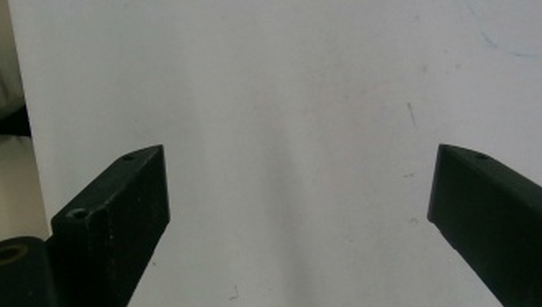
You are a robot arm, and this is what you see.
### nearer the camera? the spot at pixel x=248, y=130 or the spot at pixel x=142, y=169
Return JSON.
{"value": "spot at pixel x=142, y=169"}

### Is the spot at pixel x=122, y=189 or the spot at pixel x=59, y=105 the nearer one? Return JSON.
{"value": "spot at pixel x=122, y=189"}

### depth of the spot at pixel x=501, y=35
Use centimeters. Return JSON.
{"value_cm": 23.3}

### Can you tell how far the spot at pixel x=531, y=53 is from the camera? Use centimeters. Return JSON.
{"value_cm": 23.1}

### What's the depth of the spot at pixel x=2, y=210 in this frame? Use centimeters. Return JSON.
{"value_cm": 31.8}

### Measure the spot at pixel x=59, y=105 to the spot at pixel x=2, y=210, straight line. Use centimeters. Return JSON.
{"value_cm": 16.7}

